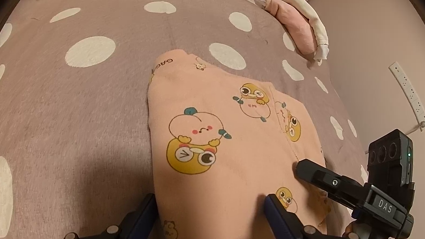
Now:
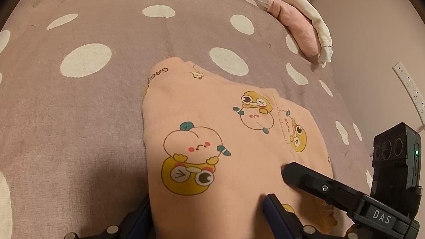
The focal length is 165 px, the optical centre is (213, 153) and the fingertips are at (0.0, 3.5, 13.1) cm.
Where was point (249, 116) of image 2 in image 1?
[248, 106]
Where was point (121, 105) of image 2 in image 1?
[126, 92]
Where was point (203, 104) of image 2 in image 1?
[205, 92]
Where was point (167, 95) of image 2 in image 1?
[172, 83]
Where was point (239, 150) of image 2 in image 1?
[239, 134]
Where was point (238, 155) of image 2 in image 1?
[239, 139]
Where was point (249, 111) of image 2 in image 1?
[247, 101]
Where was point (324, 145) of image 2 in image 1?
[316, 137]
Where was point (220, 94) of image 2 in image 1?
[221, 84]
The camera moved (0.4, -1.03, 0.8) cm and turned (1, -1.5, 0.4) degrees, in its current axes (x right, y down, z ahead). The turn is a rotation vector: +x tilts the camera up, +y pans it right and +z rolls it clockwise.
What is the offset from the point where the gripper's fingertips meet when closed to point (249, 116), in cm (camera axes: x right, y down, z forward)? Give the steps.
Match in image 1: (248, 106)
Lens distortion: small
Corrected for the turn = (248, 106) rotated by (-1, 1.5, -0.4) degrees = (252, 109)
Disparity in y = 109 − 116 = -7 px, too small to triangulate
Depth ≈ 14.2 cm
Right of the camera = (x − centre x) × depth ÷ focal length = (249 − 213) × 14.2 ÷ 165 = 3.1 cm
Down from the camera = (y − centre y) × depth ÷ focal length = (116 − 153) × 14.2 ÷ 165 = -3.2 cm
From the fingertips = (right, down, depth) − fingertips = (3.1, -3.2, 14.2) − (0.0, 3.5, 13.1) = (3.1, -6.7, 1.1) cm
Would closing now pinch that exact spot? no
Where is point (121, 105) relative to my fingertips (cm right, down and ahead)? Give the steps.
Match in image 1: (126, 92)
Lens distortion: large, but it has little effect on this depth
Corrected for the turn = (126, 92) rotated by (-1, 1.5, -0.4) degrees = (132, 97)
Disparity in x = 132 − 121 = 11 px
Pixels from centre = 132 − 213 = -81 px
Depth = (focal length × move right − pixels from centre × move ahead) ÷ disparity = (165 × 0.4 − (-81) × 0.8) ÷ 11 = (66 − (-64.8)) ÷ 11 = 130.8 ÷ 11 = 11.9 cm
Right of the camera ≈ -7.8 cm
Down from the camera ≈ -4.0 cm
From the fingertips = (right, down, depth) − fingertips = (-7.8, -4.0, 11.9) − (0.0, 3.5, 13.1) = (-7.8, -7.5, -1.2) cm
Would closing now pinch that exact spot? no
